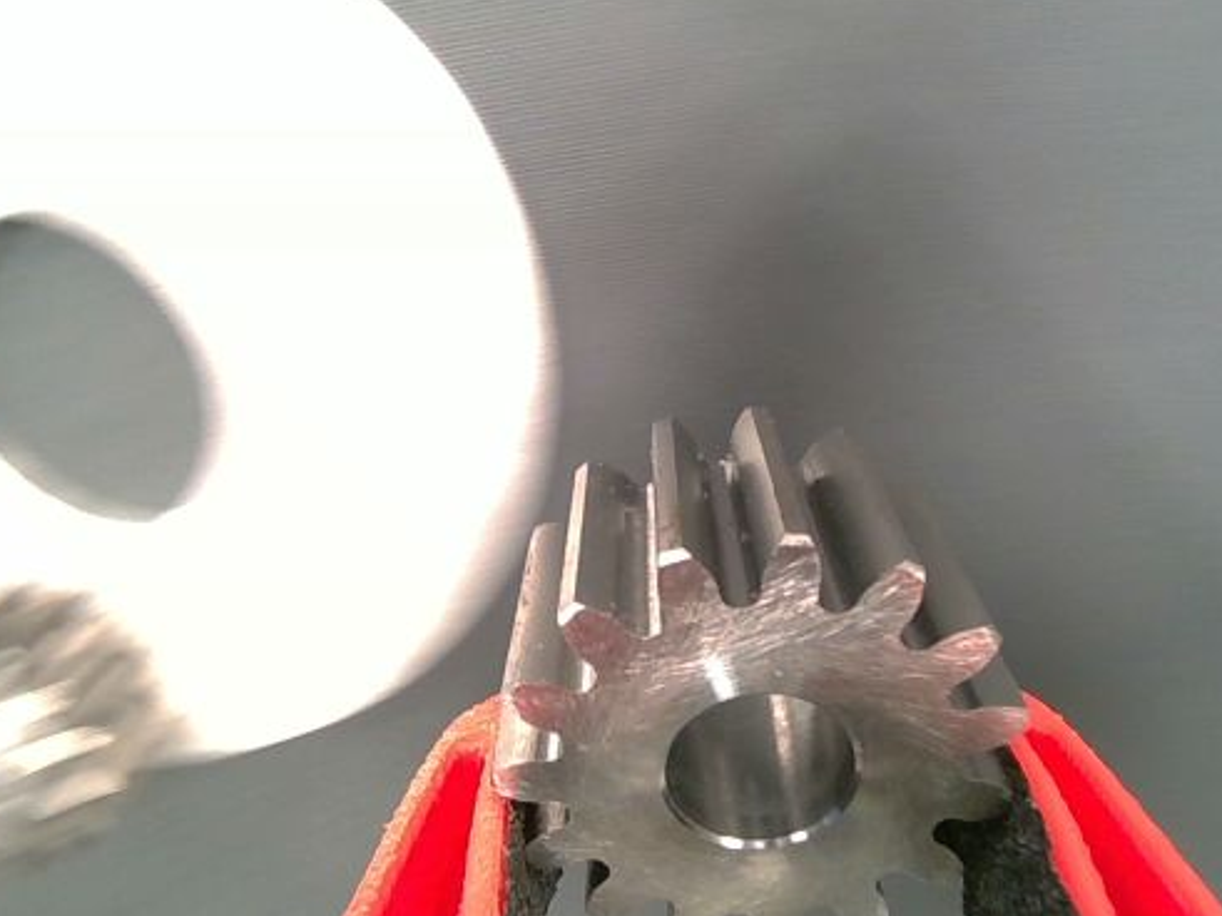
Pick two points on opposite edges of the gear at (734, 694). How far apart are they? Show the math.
True span ≈ 3.7 cm
Edges: (546, 815), (946, 559)
Apparent span = √((946 − 546)² + (815 − 559)²) = 475 px
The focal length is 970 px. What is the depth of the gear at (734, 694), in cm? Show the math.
Distance = focal length × true span ÷ apparent span = 970 × 3.7 ÷ 475 = 7.6 cm
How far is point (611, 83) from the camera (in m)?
0.134
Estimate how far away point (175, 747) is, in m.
0.167
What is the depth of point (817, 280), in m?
0.143
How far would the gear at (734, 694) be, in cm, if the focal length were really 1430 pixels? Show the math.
Distance = focal length × true span ÷ apparent span = 1430 × 3.7 ÷ 475 = 11.1 cm
